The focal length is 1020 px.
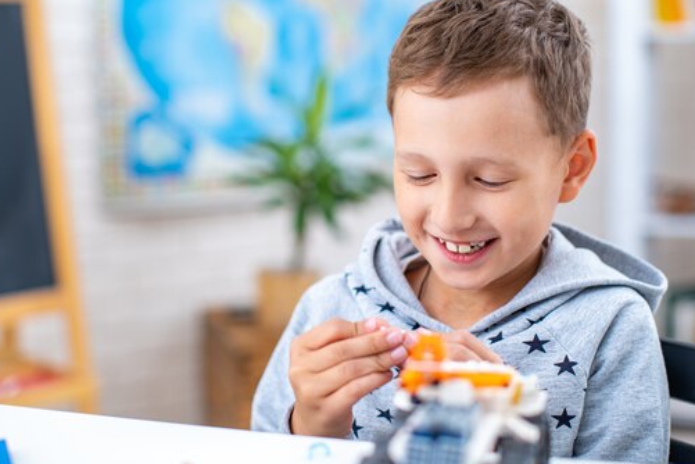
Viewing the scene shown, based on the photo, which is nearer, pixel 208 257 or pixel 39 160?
pixel 39 160

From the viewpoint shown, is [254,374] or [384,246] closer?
[384,246]

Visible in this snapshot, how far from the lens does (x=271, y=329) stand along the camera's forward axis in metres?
2.87

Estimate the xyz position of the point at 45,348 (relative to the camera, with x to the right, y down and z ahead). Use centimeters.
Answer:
(-87, 33, 296)

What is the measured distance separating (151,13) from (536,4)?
2.06 meters

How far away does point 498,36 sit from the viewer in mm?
1068

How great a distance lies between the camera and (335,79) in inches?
132

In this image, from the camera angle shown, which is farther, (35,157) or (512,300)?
(35,157)

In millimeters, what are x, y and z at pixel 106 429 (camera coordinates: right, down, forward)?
(-197, 162, 845)

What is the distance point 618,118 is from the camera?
3.46m

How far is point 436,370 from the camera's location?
2.28 ft

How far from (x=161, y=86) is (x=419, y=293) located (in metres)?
1.92

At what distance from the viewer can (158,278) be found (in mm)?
3156

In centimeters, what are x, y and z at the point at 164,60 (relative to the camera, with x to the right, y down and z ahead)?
(-54, -51, 303)

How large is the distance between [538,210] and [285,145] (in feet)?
6.09

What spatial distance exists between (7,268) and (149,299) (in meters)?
0.64

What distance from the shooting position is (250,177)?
2.89 m

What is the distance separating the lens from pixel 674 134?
157 inches

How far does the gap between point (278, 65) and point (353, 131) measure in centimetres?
35

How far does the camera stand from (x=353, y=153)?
3439mm

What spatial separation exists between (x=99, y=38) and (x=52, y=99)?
0.38 metres

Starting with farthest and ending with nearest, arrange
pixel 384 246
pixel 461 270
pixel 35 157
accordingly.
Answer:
pixel 35 157, pixel 384 246, pixel 461 270

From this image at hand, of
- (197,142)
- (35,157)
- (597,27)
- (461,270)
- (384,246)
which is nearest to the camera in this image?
(461,270)
